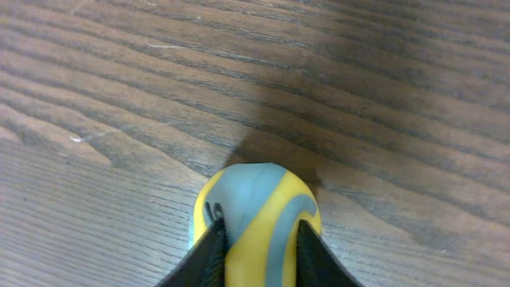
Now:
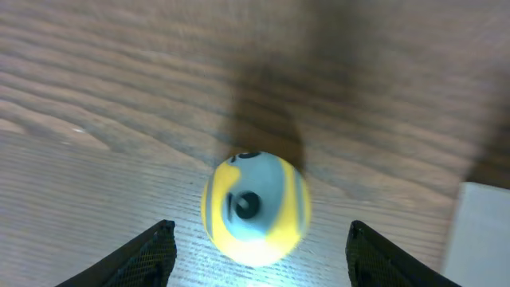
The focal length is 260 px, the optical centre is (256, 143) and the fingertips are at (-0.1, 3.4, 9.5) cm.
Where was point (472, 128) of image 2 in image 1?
out of view
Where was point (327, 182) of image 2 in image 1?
[387, 220]
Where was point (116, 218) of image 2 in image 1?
[118, 246]
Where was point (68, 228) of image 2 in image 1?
[66, 254]
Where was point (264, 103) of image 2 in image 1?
[302, 109]
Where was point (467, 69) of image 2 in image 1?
out of view
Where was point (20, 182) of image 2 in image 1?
[13, 197]
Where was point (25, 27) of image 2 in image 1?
[17, 14]
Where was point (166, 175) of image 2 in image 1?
[177, 199]
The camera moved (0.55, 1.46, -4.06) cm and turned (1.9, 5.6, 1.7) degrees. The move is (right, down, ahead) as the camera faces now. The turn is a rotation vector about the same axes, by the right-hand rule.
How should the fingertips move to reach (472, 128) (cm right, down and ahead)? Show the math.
Same point in image 1: out of view, so can't triangulate
Estimated depth ≈ 16.6 cm
Right of the camera ≈ 14.0 cm
Down from the camera ≈ -1.0 cm
From the fingertips = (right, down, depth) - fingertips = (14.0, -1.0, 16.6) - (-0.1, 3.4, 9.5) = (14.1, -4.4, 7.1) cm
Between the fingers? no
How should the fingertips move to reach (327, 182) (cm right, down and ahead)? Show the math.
Same point in image 1: (387, 220)
Lens distortion: small
Corrected for the turn = (387, 220) rotated by (-1.9, -5.6, -1.7) degrees = (360, 222)
Shift in y = 222 - 182 = 40 px
Pixels from centre = 222 - 143 = 79 px
Depth = (focal length · move down - pixels from centre · move ahead) / shift = (260 · 1.46 - 79 · (-4.06)) / 40 = (379.6 - (-320.74)) / 40 = 700.34 / 40 = 17.5 cm
Right of the camera = (x - centre x) · depth / focal length = (327 - 256) · 17.5 / 260 = 4.8 cm
Down from the camera = (y - centre y) · depth / focal length = (182 - 143) · 17.5 / 260 = 2.6 cm
From the fingertips = (right, down, depth) - fingertips = (4.8, 2.6, 17.5) - (-0.1, 3.4, 9.5) = (4.9, -0.8, 8.0) cm
Between the fingers? no
